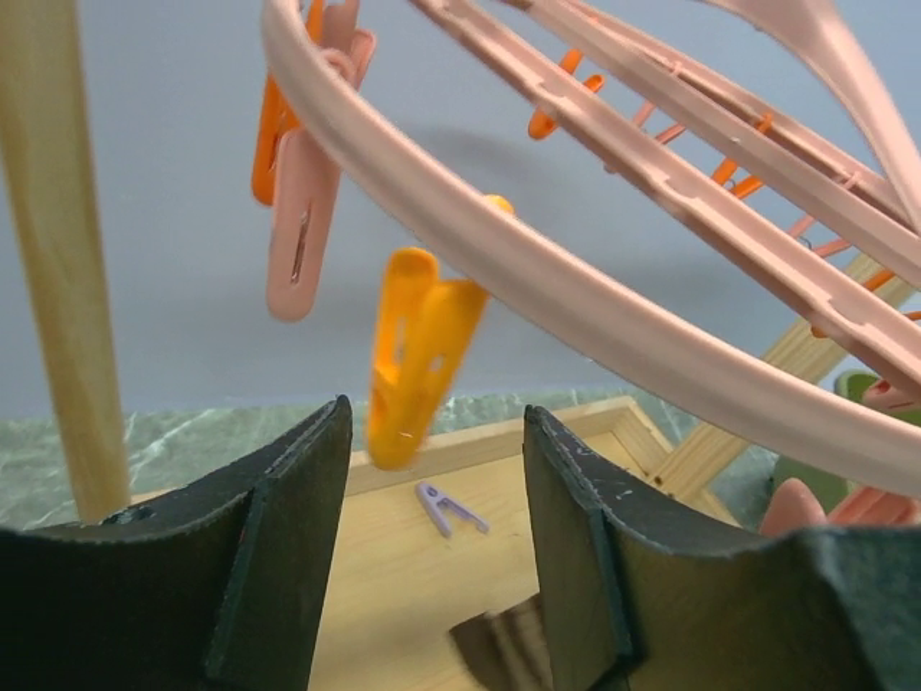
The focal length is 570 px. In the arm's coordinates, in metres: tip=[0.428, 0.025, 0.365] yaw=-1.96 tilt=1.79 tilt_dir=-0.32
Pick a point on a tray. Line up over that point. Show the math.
Tray: pixel (396, 596)
Where the gripper would land: below the picture
Error right in the picture ≈ 0.044 m
Error up in the picture ≈ 0.137 m
Picture right, in the arm's axes = (cos(yaw), sin(yaw)) = (cos(-1.96), sin(-1.96)) = (-0.379, -0.925)
Picture up, in the arm's axes = (-sin(yaw), cos(yaw)) = (0.925, -0.379)
Move = error right * picture right + error up * picture up = 0.044 * (-0.379, -0.925) + 0.137 * (0.925, -0.379) = (0.110, -0.093) m
Goal = tip + move = (0.428, 0.025) + (0.110, -0.093) = (0.538, -0.068) m
Distance to move = sqrt(0.110^2 + (-0.093)^2) = 0.144 m
Lined up before moving (within 0.02 m)? 0.144 >= 0.02, so no
